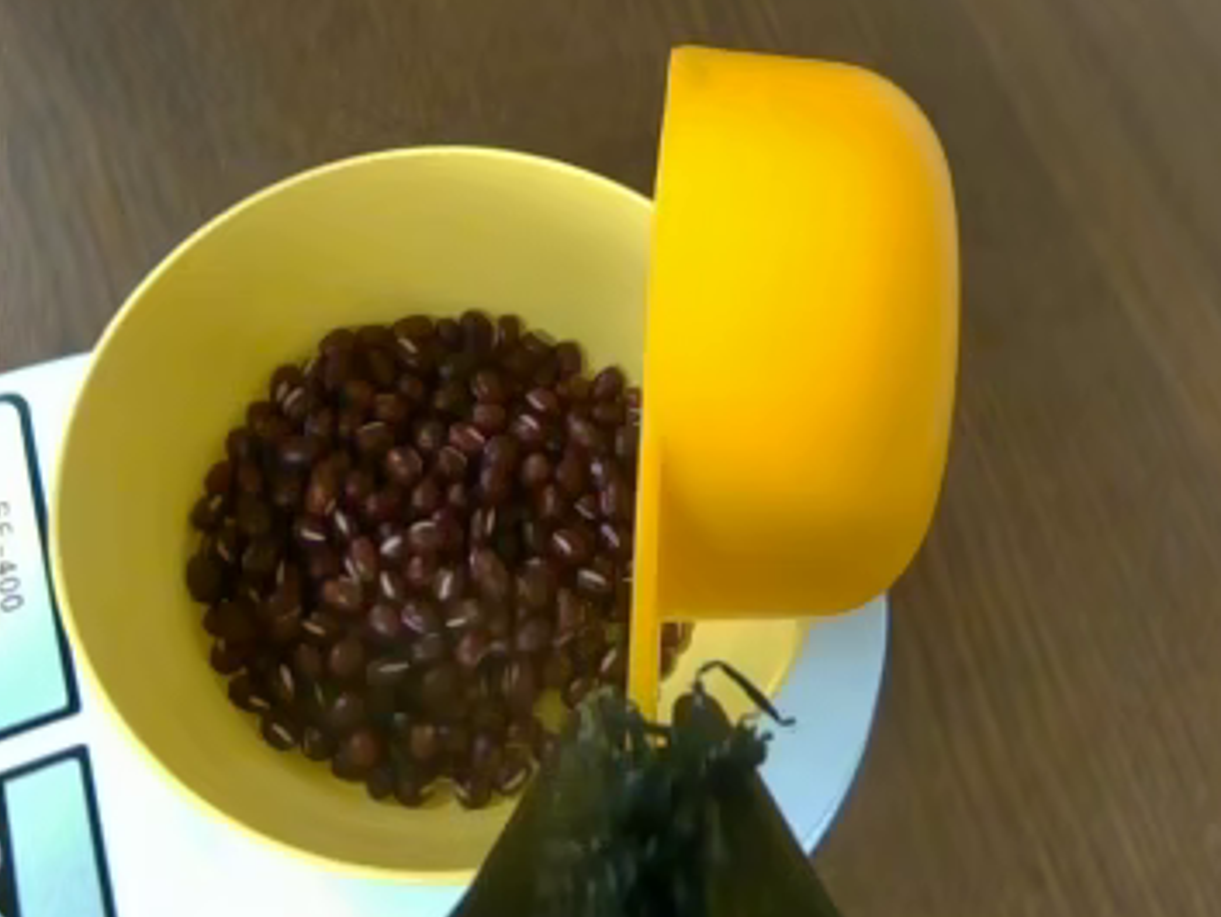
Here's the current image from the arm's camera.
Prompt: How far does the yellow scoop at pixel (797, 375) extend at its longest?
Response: 5.6 centimeters

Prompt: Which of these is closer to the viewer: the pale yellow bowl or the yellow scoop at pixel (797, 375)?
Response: the yellow scoop

